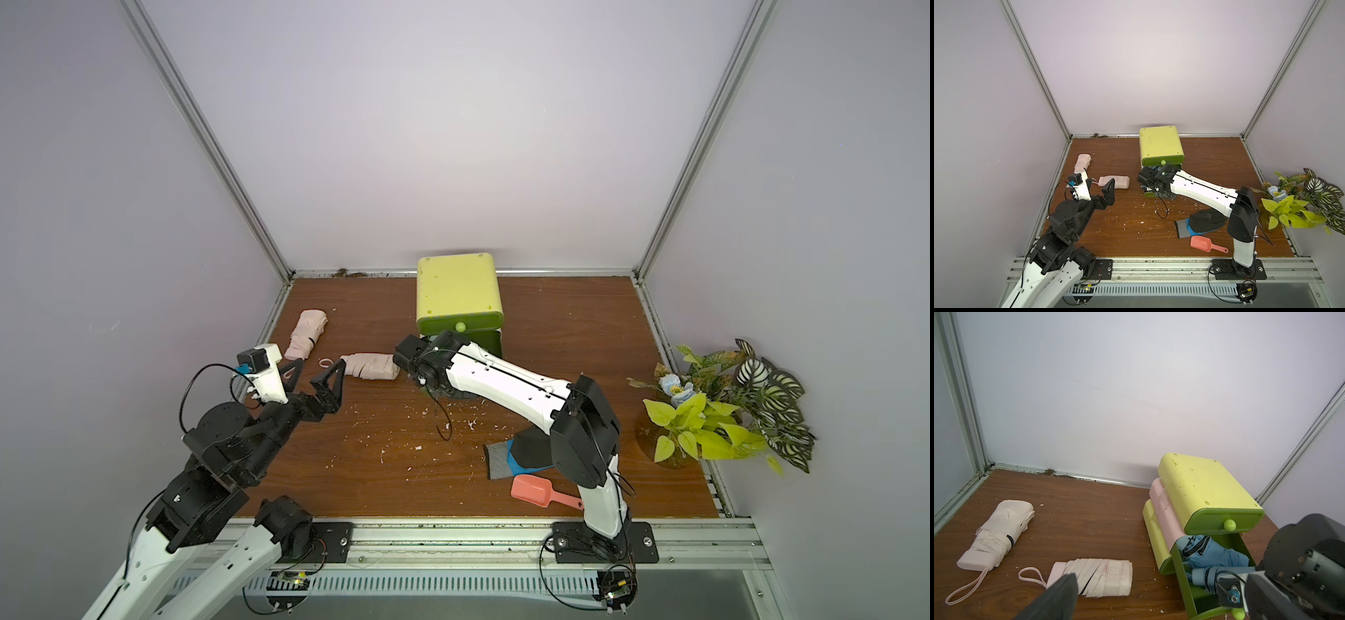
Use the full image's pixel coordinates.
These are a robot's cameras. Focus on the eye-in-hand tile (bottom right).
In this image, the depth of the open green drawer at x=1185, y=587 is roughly 295 millimetres.
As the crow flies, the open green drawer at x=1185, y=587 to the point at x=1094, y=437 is 496 millimetres.
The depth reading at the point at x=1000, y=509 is 406 millimetres.
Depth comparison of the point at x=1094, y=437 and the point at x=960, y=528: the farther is the point at x=1094, y=437.
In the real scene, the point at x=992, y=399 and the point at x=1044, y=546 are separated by 413 millimetres, point to point.
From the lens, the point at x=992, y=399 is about 543 millimetres away.
